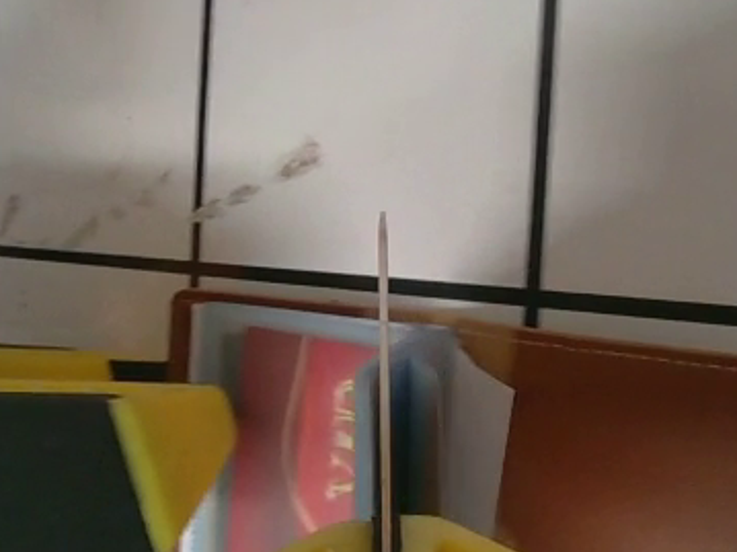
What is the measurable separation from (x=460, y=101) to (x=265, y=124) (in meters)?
0.057

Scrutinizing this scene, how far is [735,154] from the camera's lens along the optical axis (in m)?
0.157

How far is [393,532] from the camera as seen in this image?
84 millimetres

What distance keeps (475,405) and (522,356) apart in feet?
0.049

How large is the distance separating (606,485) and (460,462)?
1.23 inches

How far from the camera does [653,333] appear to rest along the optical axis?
0.166 metres

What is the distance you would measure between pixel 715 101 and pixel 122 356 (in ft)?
0.584

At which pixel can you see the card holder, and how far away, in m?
(660, 456), 0.160 m

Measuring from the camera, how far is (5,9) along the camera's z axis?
0.899 feet

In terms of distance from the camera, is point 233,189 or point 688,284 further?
point 233,189

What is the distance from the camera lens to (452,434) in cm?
17.9

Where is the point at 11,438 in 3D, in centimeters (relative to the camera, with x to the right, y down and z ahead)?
(-6.7, 3.1, 15.3)

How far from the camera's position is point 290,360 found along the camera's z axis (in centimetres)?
19.7

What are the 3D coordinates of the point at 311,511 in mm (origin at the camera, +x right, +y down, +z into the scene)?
(-14, 57, 195)

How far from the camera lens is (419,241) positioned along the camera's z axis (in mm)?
193

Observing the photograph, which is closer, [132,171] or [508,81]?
[508,81]

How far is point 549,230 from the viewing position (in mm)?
177

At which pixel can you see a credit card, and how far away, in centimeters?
(296, 456), 19.7 centimeters

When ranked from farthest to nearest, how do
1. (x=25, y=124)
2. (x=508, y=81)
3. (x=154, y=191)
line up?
(x=25, y=124) → (x=154, y=191) → (x=508, y=81)
